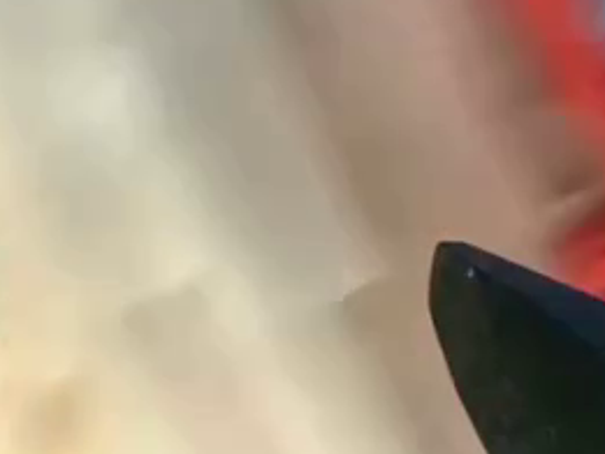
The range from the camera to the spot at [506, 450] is 3.9 inches.
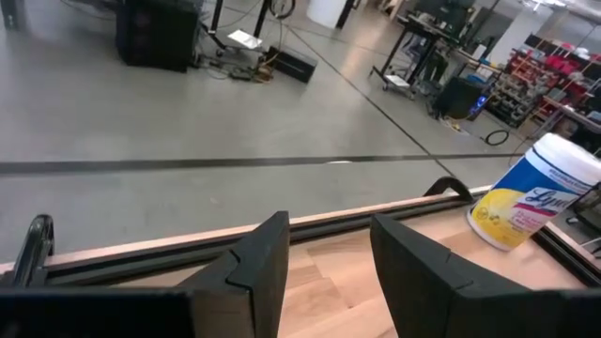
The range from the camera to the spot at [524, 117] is 153.8 inches.
